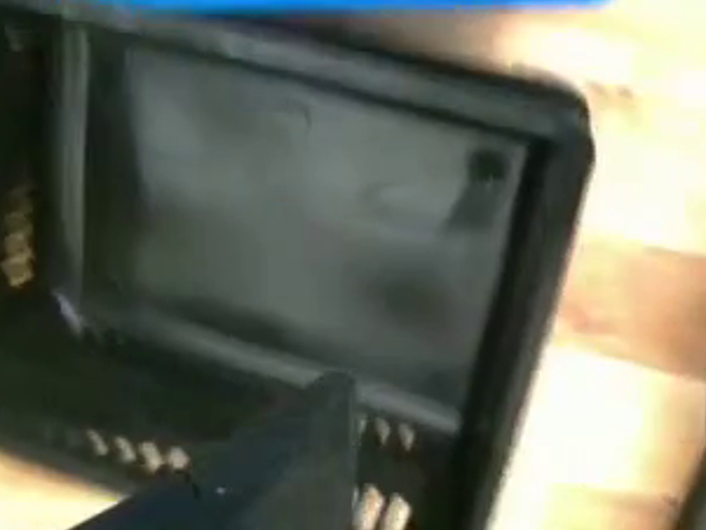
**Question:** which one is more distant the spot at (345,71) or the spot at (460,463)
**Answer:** the spot at (460,463)

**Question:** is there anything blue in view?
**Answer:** Yes, there's a strip of blue along the top edge.

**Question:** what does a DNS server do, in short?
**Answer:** Translates domain names to IP addresses

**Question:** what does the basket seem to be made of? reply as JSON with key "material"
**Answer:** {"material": "plastic"}

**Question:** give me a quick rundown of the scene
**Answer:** A dark, slotted basket with nothing obvious in it sits on a light wood-look surface. A black gripper finger reaches in from the bottom, and a bright blue strip shows at the top edge. The image is fairly blurry.

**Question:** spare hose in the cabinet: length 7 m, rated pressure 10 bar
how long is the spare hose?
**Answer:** 7 m

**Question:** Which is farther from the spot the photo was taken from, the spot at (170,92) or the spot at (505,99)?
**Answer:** the spot at (170,92)

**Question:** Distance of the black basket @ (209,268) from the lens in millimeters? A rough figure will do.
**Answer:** 260 mm

